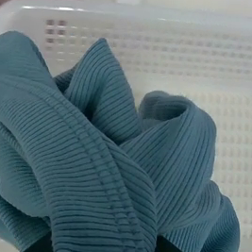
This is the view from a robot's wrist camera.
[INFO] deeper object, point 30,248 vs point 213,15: point 213,15
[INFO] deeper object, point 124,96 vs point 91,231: point 124,96
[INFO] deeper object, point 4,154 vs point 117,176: point 4,154
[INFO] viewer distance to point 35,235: 137 mm
